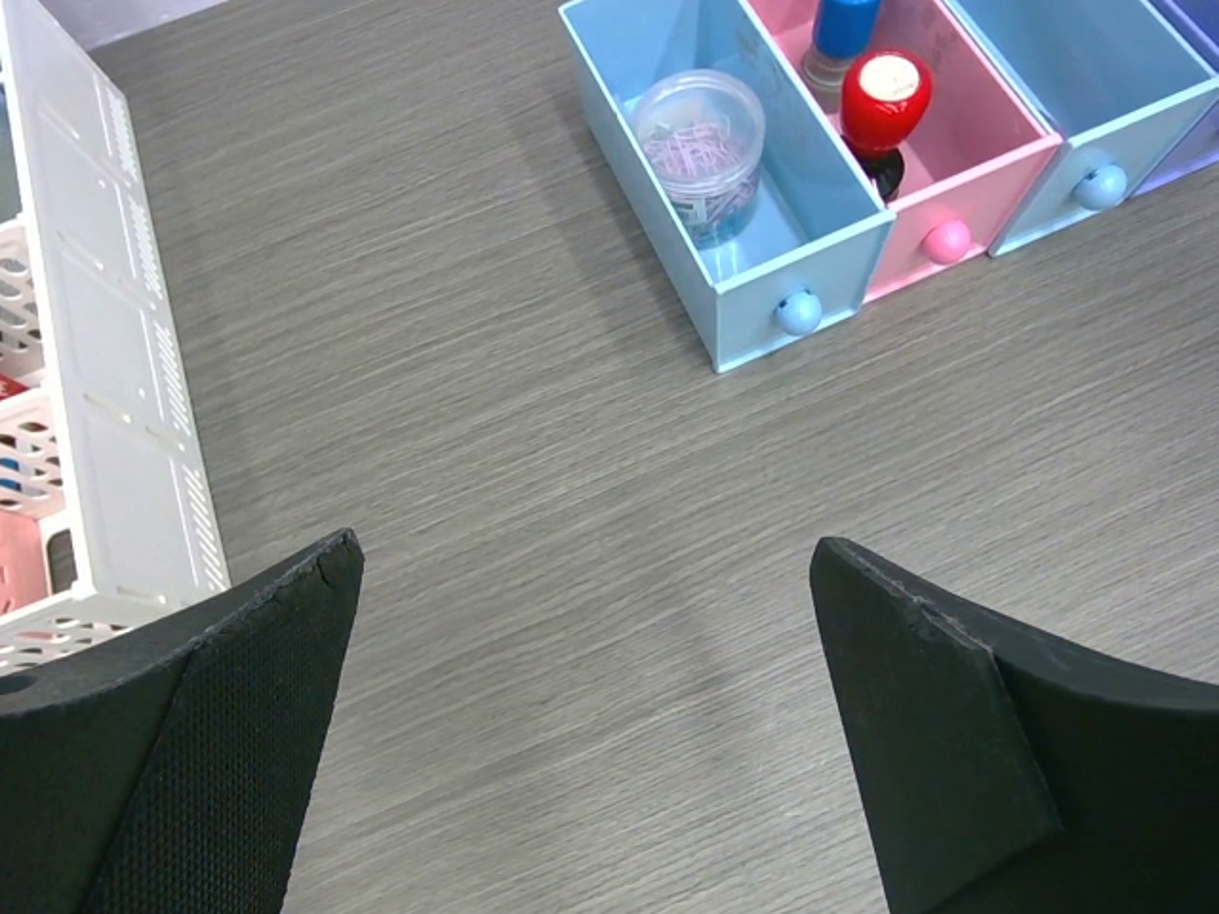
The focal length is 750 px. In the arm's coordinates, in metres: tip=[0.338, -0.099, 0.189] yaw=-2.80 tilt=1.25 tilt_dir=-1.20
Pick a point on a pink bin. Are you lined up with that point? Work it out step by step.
Pink bin: at (966, 132)
Going straight down, the gripper lands at: (639, 654)
Offset right in the image ≈ 0.152 m
Offset up in the image ≈ 0.216 m
Image right, in the arm's axes = (cos(yaw), sin(yaw)) = (cos(-2.80), sin(-2.80)) = (-0.942, -0.335)
Image up, in the arm's axes = (-sin(yaw), cos(yaw)) = (0.335, -0.942)
Move = offset right · image right + offset up · image up = 0.152 · (-0.942, -0.335) + 0.216 · (0.335, -0.942) = (-0.071, -0.254) m
Goal = tip + move = (0.338, -0.099) + (-0.071, -0.254) = (0.267, -0.353) m
Distance to move = √((-0.071)² + (-0.254)²) = 0.264 m
Lined up (within 0.02 m)? 0.264 ≥ 0.02, so no
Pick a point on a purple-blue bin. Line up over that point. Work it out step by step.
Purple-blue bin: at (1187, 160)
Going straight down, the gripper lands at: (639, 654)
Offset right in the image ≈ 0.265 m
Offset up in the image ≈ 0.220 m
Image right, in the arm's axes = (cos(yaw), sin(yaw)) = (cos(-2.80), sin(-2.80)) = (-0.942, -0.335)
Image up, in the arm's axes = (-sin(yaw), cos(yaw)) = (0.335, -0.942)
Move = offset right · image right + offset up · image up = 0.265 · (-0.942, -0.335) + 0.220 · (0.335, -0.942) = (-0.176, -0.296) m
Goal = tip + move = (0.338, -0.099) + (-0.176, -0.296) = (0.162, -0.395) m
Distance to move = √((-0.176)² + (-0.296)²) = 0.344 m
Lined up before moving (within 0.02 m)? 0.344 ≥ 0.02, so no
